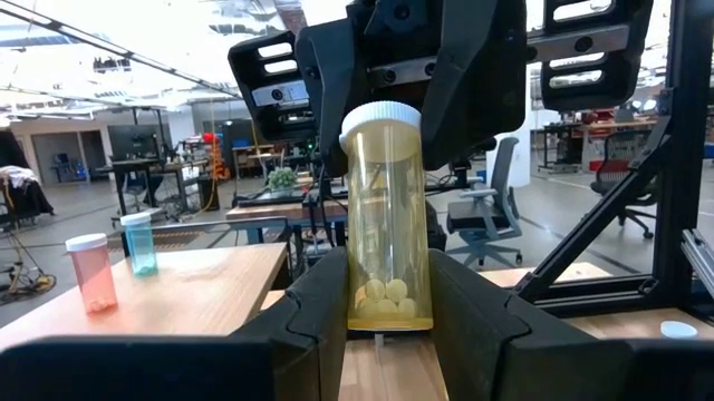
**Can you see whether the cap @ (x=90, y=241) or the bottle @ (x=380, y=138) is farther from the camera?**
The cap

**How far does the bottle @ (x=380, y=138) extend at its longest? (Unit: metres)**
Roughly 0.069 m

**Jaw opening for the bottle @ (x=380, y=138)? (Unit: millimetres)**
Roughly 23 mm

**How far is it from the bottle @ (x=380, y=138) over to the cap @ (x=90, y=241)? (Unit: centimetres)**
Roughly 27.6 cm

